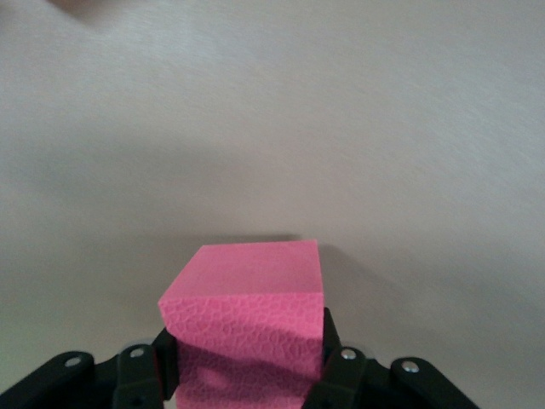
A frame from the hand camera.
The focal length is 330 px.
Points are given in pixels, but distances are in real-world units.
distance between the spot at pixel (22, 231) and the spot at pixel (171, 106) = 126 mm
distance between the spot at pixel (307, 290) and the spot at pixel (15, 34) = 212 mm
distance between the spot at pixel (344, 207) and the spot at pixel (239, 288) = 85 mm
depth order the spot at pixel (171, 106) vs the spot at pixel (239, 288) - farther = the spot at pixel (171, 106)
greater camera distance (the spot at pixel (15, 34), the spot at pixel (307, 290)) = the spot at pixel (15, 34)
the spot at pixel (344, 207) range from camera = 183 mm
